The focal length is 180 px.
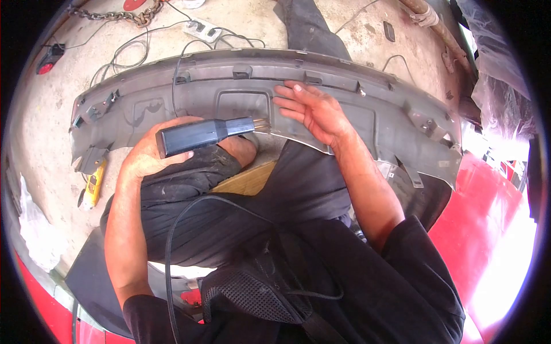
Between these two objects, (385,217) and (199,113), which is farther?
(199,113)

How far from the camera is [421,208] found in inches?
29.21

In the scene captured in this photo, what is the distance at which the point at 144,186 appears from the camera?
320 mm

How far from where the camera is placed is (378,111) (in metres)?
0.33

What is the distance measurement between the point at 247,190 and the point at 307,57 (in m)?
0.39

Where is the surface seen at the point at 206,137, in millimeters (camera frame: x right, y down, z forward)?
(-97, -60, 237)

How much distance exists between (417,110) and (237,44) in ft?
1.73

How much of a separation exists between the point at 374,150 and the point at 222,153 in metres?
0.39

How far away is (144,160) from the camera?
0.22 meters

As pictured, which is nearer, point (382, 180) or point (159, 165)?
point (159, 165)

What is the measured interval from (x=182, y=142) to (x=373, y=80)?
377mm

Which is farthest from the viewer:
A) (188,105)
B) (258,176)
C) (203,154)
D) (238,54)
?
(258,176)

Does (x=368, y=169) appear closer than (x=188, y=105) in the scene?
Yes

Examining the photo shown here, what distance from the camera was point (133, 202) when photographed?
0.22 m

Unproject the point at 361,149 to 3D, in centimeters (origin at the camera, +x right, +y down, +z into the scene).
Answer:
(15.7, -5.3, 28.1)

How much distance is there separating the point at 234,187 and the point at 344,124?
1.134 ft

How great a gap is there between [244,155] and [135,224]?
0.35 meters

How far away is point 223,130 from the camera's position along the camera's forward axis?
25.9 centimetres

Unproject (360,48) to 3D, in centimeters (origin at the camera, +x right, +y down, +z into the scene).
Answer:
(36.0, -54.3, 50.9)

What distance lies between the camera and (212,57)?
265 millimetres

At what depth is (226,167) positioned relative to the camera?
461mm

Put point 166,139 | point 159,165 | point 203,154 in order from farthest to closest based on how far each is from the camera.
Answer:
point 203,154, point 159,165, point 166,139

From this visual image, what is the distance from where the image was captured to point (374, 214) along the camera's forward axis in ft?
0.92
